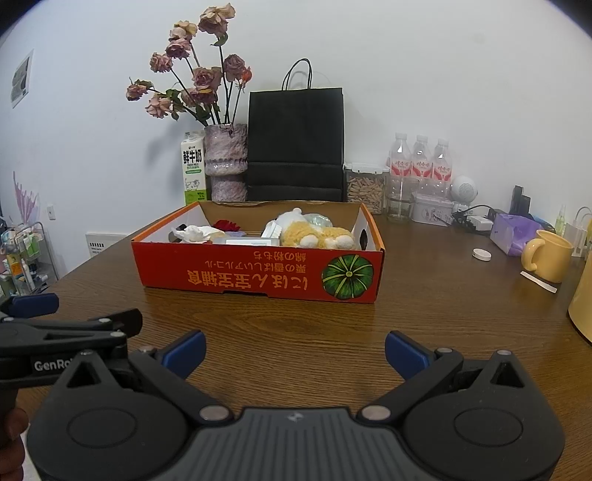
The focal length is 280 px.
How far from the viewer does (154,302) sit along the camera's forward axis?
33.2 cm

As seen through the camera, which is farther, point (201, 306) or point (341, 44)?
point (341, 44)

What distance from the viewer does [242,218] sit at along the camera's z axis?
53.8 cm

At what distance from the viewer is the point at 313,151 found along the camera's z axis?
2.154ft

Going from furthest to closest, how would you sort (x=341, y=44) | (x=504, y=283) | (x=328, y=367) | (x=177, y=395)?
(x=341, y=44) > (x=504, y=283) > (x=328, y=367) > (x=177, y=395)

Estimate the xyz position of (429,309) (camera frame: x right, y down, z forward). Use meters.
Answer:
(0.167, 0.054, 0.316)

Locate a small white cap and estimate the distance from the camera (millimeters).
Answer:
(482, 254), 450 millimeters

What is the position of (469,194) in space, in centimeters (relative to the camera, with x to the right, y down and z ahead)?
(48.3, -20.4, 64.3)

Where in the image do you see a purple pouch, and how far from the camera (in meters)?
[513,233], 0.453 meters

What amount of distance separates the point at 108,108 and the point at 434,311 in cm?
130.5

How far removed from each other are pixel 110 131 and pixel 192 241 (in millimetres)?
940

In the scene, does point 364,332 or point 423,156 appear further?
point 423,156

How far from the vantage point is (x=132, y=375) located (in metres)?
0.07

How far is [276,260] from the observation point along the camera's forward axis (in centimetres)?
31.4

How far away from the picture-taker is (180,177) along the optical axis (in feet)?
2.91

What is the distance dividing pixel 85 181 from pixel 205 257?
1.19 m

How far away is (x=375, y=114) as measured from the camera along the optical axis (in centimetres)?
67.5

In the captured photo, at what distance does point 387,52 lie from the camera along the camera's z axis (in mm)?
577

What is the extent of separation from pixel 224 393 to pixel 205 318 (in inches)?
4.46

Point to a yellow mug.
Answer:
[548,255]
